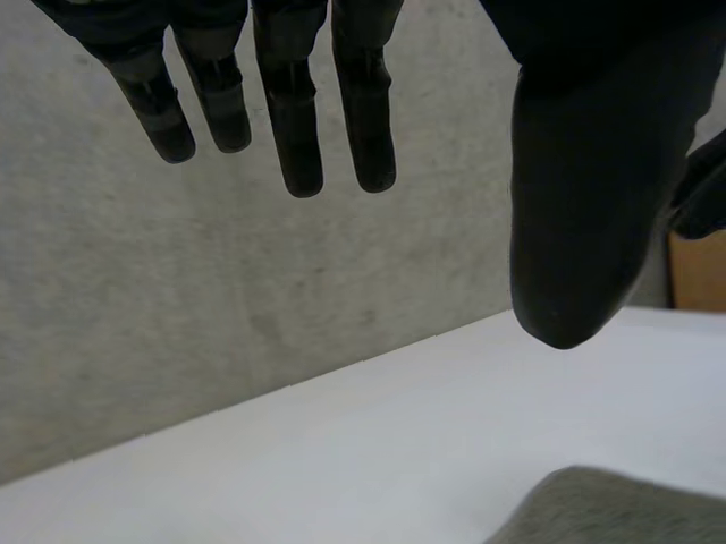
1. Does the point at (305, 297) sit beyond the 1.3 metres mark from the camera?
Nope.
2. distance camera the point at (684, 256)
1.306 metres.
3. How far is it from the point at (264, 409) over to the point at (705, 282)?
1.299 metres.
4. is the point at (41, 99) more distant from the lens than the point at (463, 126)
Nope.
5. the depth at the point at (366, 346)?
0.773 metres.
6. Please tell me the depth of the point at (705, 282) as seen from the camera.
1.265 metres.
